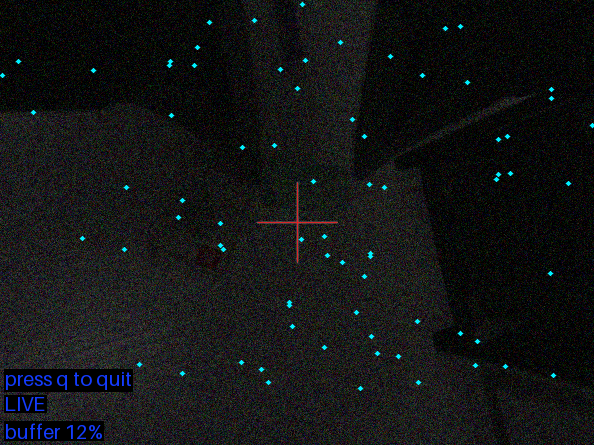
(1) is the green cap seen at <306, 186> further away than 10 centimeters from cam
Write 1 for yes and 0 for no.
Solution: 1
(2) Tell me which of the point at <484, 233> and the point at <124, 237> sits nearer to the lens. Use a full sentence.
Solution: Comparing the point at <484, 233> and the point at <124, 237>, the smaller distance from the camera belongs to the point at <124, 237>.
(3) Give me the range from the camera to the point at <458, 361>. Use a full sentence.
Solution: The depth at the point at <458, 361> is 20.7 centimeters.
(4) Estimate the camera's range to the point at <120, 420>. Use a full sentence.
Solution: The distance between the camera and the point at <120, 420> comes out to 13.5 centimeters.
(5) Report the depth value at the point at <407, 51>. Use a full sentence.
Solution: Seen from the camera, the point at <407, 51> lies at a depth of 6.7 centimeters.
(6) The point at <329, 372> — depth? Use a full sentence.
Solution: The camera is separated from the point at <329, 372> by 17.3 centimeters.
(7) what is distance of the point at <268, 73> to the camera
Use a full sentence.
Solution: Seen from the camera, the point at <268, 73> lies at a depth of 18.2 centimeters.
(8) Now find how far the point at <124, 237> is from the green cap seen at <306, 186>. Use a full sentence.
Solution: In the real scene, the green cap seen at <306, 186> and the point at <124, 237> are separated by 7.9 centimeters, point to point.
